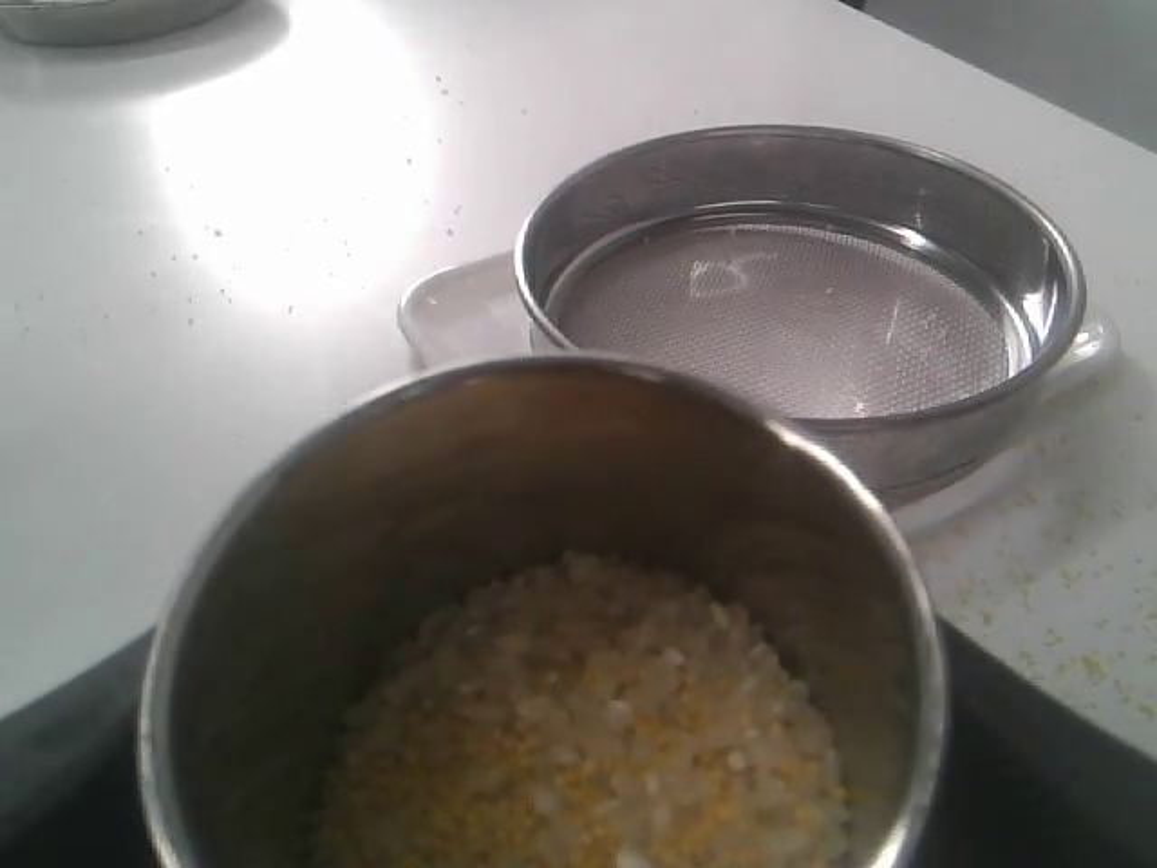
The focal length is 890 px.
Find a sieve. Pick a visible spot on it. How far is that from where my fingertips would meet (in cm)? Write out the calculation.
Where the fingertips would meet: pixel (572, 633), depth ~ 12.0 cm
Sieve: pixel (857, 281), depth ~ 41.5 cm
Forward = object depth - fingertip depth = 41.5 - 12.0 = 29.5 cm
Right of the fingertips ~ 13.1 cm
Down from the fingertips ~ -8.6 cm
Total distance = sqrt(forward**2 + right**2 + down**2) = sqrt(29.5**2 + 13.1**2 + (-8.6)**2) = 33.4 cm
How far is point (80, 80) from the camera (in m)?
0.614
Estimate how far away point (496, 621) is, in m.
0.106
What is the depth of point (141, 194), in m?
0.500
